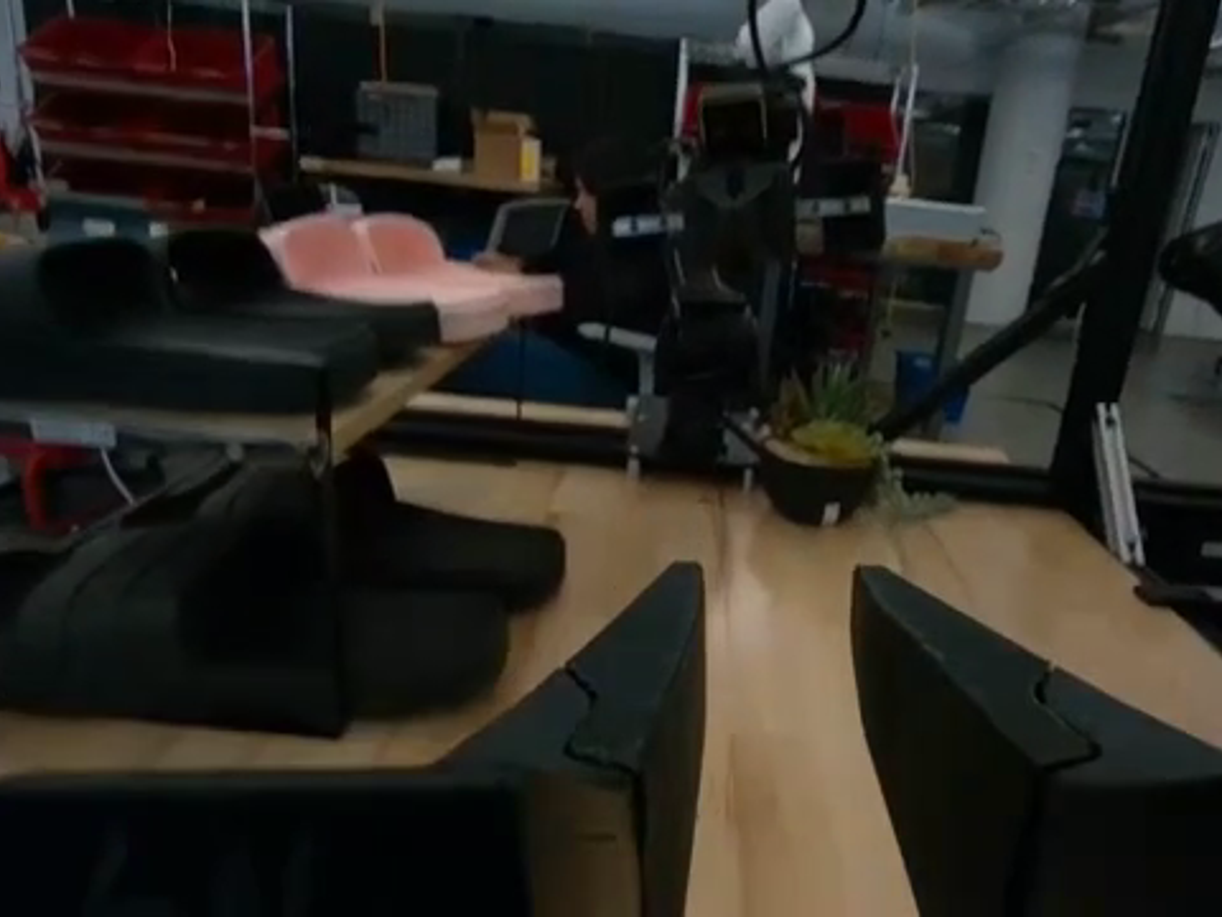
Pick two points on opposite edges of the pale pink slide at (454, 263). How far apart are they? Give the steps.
Real span ~ 15.2 cm
Endpoints: (361, 235), (560, 296)
Apparent span = sqrt((560 - 361)**2 + (296 - 235)**2) = 208 px
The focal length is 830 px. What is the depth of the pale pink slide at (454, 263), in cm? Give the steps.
Depth = focal length * real span / apparent span = 830 * 15.2 / 208 = 60.7 cm
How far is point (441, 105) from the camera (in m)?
4.32
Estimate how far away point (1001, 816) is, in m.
0.06
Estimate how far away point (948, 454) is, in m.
0.92
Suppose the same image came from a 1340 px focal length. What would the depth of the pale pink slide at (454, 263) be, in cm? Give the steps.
Depth = focal length * real span / apparent span = 1340 * 15.2 / 208 = 97.9 cm
